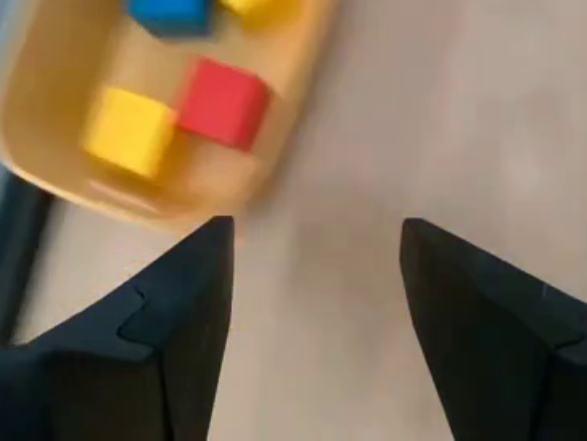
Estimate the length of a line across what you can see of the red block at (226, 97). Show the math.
Physical size ≈ 2.8 cm
Edge pixels: (211, 139), (237, 70)
Size in the image = √((237 − 211)² + (139 − 70)²) = 74 px
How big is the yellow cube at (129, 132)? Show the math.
Physical size ≈ 2.9 cm
Edge pixels: (117, 164), (143, 96)
Size in the image = √((143 − 117)² + (164 − 96)²) = 73 px
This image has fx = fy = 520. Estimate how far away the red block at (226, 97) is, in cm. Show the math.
Distance = focal length × physical size / size in the image = 520 × 2.8 / 74 = 19.7 cm
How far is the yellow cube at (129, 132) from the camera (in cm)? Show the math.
Distance = focal length × physical size / size in the image = 520 × 2.9 / 73 = 20.7 cm
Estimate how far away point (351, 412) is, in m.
0.21
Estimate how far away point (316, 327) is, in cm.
21.7
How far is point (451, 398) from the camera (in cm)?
8.5
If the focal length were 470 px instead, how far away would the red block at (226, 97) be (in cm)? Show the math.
Distance = focal length × physical size / size in the image = 470 × 2.8 / 74 = 17.8 cm
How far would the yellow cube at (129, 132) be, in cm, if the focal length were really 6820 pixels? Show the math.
Distance = focal length × physical size / size in the image = 6820 × 2.9 / 73 = 270.9 cm
